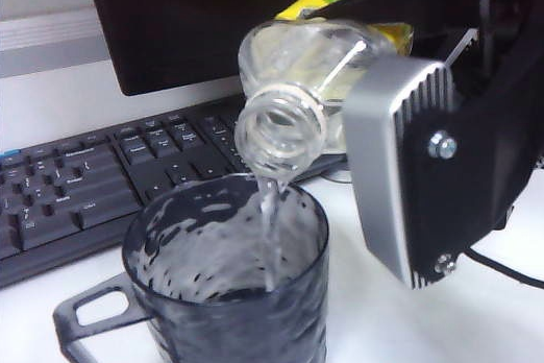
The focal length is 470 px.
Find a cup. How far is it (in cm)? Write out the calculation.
Location: (242, 346)
Edges: (63, 302), (325, 309)
Apparent span = sqrt((325 - 63)**2 + (309 - 302)**2) = 262 px
Physical span ~ 9.8 cm
Distance = focal length * physical span / apparent span = 470 * 9.8 / 262 = 17.6 cm
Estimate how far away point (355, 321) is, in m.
0.27
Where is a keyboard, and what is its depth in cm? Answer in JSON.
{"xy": [71, 193], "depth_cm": 31.5}
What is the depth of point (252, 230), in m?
0.23
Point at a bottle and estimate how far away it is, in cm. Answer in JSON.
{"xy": [300, 67], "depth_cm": 16.5}
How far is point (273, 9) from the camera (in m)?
0.30
